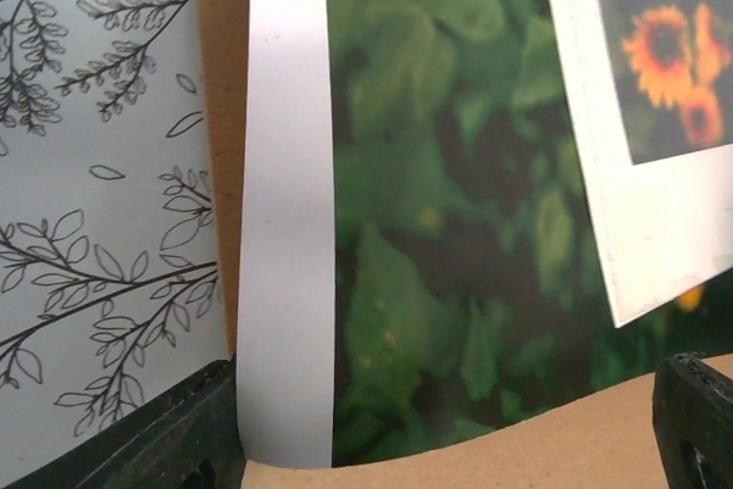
tcp to the brown backing board at [586, 445] along the approach axis, how far
Options: 158 mm | 106 mm | 71 mm | 48 mm
Answer: 48 mm
how much left or right till im lined up with the brown backing board at [586, 445]
Options: left: 44 mm | right: 44 mm
Answer: right: 44 mm
As seen by the hand camera, should the hand move up or down to line up on the brown backing board at [586, 445]?
Options: down | up
Answer: down
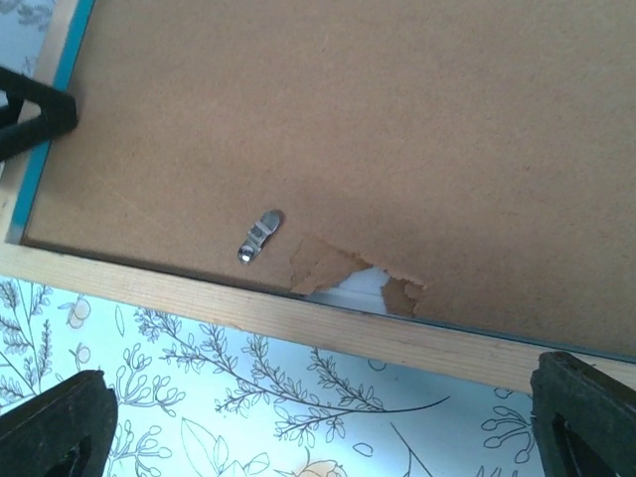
tcp to the small metal clip at [266, 226] along the approach axis, how far
Options: 112 mm | 79 mm
Answer: 79 mm
how much left or right till im lined up with the brown backing board at [474, 138]
Options: left: 60 mm | right: 60 mm
Answer: right: 60 mm
As seen by the hand camera, should the hand move up or down to line up on the brown backing board at [474, 138]?
Options: down | up
Answer: up
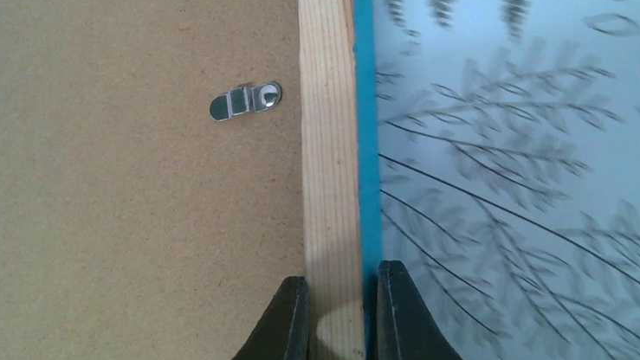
tcp to the small metal clip at [247, 99] along the approach axis, how far
Options: 37 mm | 23 mm
Answer: 37 mm
how much left or right till im lined up with the small metal clip at [247, 99]
Options: right: 24 mm | left: 24 mm
Answer: left: 24 mm
As seen by the hand camera, should the hand move up or down to line up on the small metal clip at [247, 99]?
Options: up | down
Answer: up
